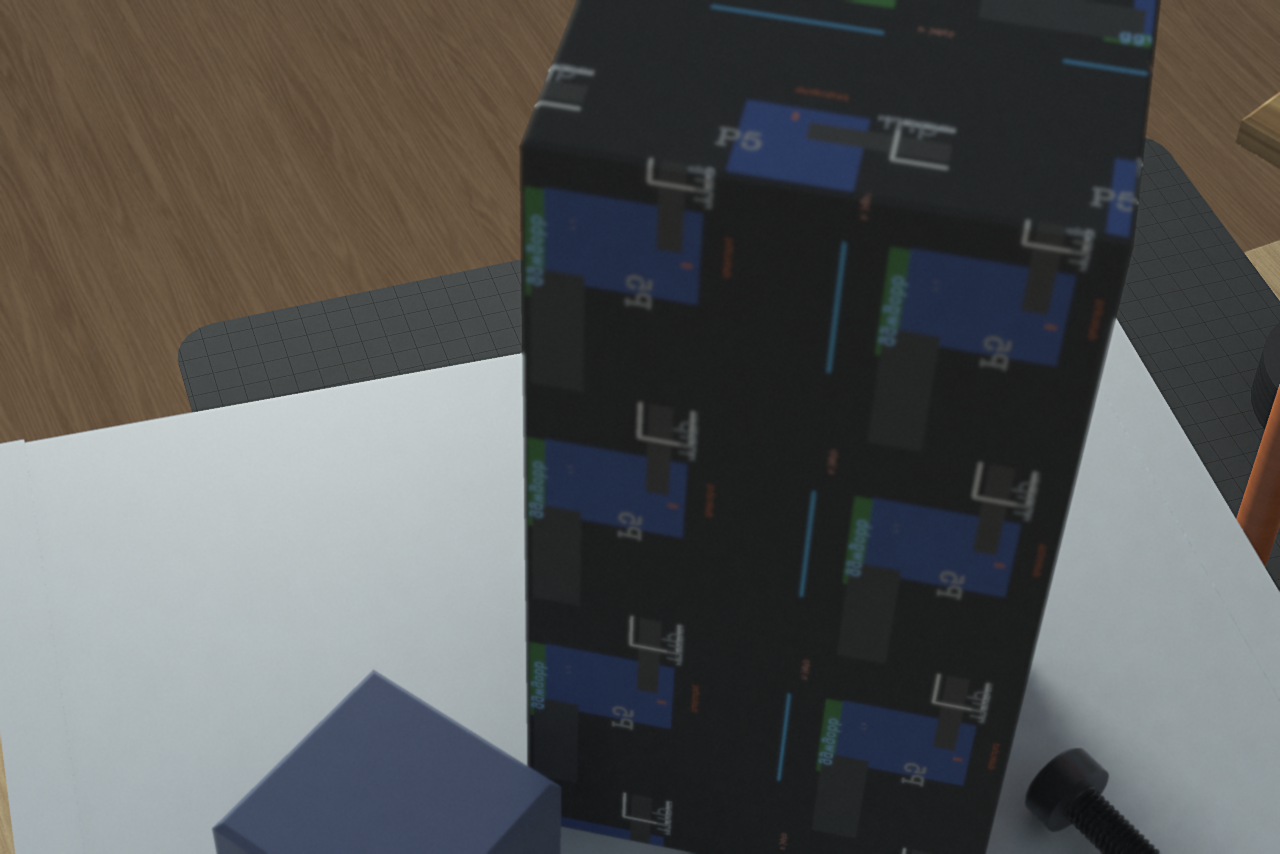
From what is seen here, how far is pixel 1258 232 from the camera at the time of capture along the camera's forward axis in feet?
7.111

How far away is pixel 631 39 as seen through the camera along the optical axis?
33.5 cm

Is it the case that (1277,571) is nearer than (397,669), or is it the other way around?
(397,669)

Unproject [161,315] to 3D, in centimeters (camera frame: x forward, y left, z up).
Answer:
(205.4, 41.4, 9.6)

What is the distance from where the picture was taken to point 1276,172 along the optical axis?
7.302 ft

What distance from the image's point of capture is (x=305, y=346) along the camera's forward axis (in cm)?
78.8

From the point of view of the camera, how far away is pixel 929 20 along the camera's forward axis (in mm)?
340

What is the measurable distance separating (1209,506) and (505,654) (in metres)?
0.151

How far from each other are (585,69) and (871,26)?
0.042 meters

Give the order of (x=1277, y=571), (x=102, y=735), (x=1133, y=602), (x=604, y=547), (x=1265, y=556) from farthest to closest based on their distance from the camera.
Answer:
(x=1277, y=571) > (x=1265, y=556) > (x=1133, y=602) > (x=102, y=735) > (x=604, y=547)

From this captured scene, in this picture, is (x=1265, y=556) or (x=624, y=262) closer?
(x=624, y=262)

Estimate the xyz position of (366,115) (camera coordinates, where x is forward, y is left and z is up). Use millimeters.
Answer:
(2246, 259, 295)

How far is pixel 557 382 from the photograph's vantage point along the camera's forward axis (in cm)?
35.2

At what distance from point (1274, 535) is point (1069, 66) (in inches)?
10.49

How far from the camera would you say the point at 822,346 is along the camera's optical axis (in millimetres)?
335

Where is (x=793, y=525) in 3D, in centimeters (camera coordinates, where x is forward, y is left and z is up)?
(36.3, -2.3, -1.5)

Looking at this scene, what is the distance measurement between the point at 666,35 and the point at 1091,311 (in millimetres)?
72

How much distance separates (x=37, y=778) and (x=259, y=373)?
0.348 meters

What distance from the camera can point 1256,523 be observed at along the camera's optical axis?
22.33 inches

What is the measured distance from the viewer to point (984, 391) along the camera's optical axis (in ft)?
1.097

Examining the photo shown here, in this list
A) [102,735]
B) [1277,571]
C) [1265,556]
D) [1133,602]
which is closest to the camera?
[102,735]

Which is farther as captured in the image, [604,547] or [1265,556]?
[1265,556]

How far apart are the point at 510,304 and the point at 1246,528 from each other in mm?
309
